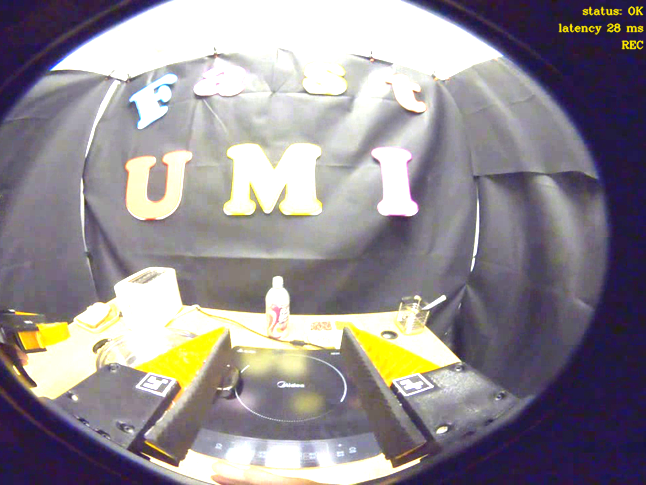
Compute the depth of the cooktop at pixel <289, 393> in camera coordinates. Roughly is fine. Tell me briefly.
About 30 centimetres.
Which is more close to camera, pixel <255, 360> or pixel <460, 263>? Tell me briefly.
Pixel <255, 360>, by the look of it.
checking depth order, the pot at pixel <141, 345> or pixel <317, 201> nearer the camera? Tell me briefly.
Going with the pot at pixel <141, 345>.
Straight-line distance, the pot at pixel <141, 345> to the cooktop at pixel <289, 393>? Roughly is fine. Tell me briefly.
The distance is about 36 centimetres.
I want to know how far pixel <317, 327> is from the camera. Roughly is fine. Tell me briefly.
Approximately 62 centimetres.
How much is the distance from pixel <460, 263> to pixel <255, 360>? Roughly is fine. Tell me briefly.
Somewhere around 94 centimetres.
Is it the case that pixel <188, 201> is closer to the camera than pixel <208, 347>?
no
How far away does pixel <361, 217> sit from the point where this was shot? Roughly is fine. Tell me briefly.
Its depth is about 82 centimetres.
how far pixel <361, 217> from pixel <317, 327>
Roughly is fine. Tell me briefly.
Roughly 47 centimetres in a straight line.
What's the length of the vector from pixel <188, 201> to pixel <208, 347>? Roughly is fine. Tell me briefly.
Approximately 79 centimetres.
